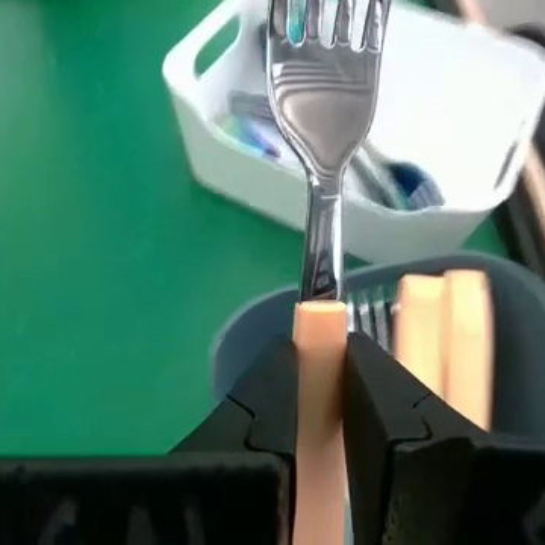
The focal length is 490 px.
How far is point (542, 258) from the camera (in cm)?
29.6
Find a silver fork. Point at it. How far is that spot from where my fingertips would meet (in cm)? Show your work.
Where the fingertips would meet: pixel (302, 359), depth: about 10.9 cm
Silver fork: pixel (321, 76), depth: about 10.5 cm
Ahead = object depth - fingertip depth = 10.5 - 10.9 = -0.4 cm
Right of the fingertips: about 0.4 cm
Down from the fingertips: about -6.1 cm
Total distance = sqrt(ahead^2 + right^2 + down^2) = sqrt((-0.4)^2 + 0.4^2 + (-6.1)^2) = 6.1 cm
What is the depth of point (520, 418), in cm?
21.2
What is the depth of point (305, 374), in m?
0.10
